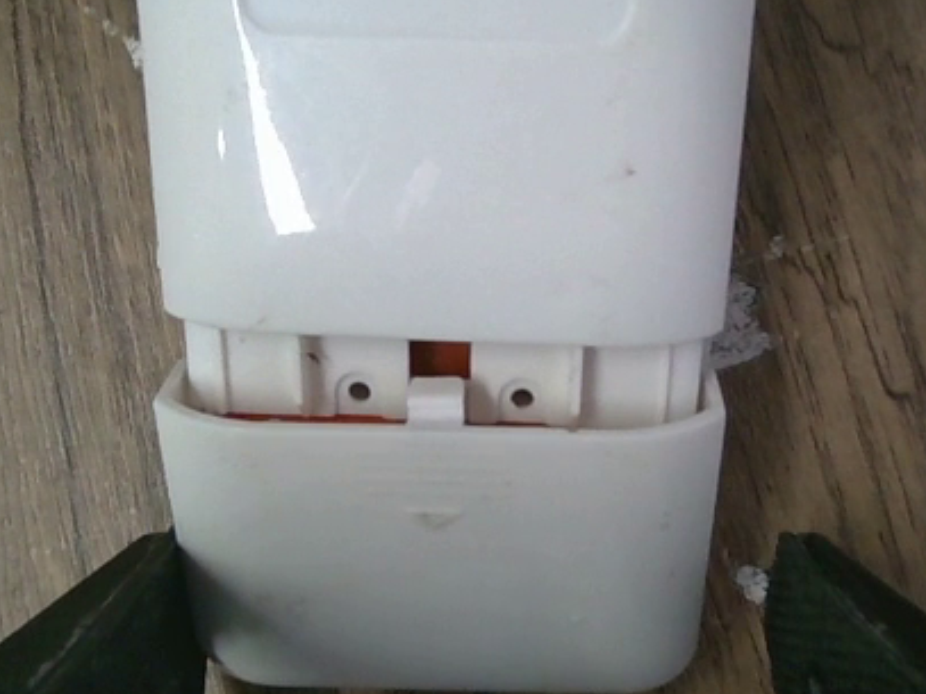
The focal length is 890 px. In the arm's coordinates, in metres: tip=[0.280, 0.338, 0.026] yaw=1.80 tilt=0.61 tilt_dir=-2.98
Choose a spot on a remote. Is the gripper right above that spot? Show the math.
Remote: at (458, 64)
Spot straight below the gripper: (524, 588)
Gap right in the image ≈ -0.008 m
Gap up in the image ≈ 0.046 m
Image right, in the arm's axes = (cos(yaw), sin(yaw)) = (cos(1.80), sin(1.80)) = (-0.227, 0.974)
Image up, in the arm's axes = (-sin(yaw), cos(yaw)) = (-0.974, -0.227)
Move = gap right × image right + gap up × image up = -0.008 × (-0.227, 0.974) + 0.046 × (-0.974, -0.227) = (-0.043, -0.018) m
Goal = tip + move = (0.280, 0.338) + (-0.043, -0.018) = (0.237, 0.320) m
Distance to move = √((-0.043)² + (-0.018)²) = 0.047 m
Lined up (within 0.02 m)? 0.047 ≥ 0.02, so no
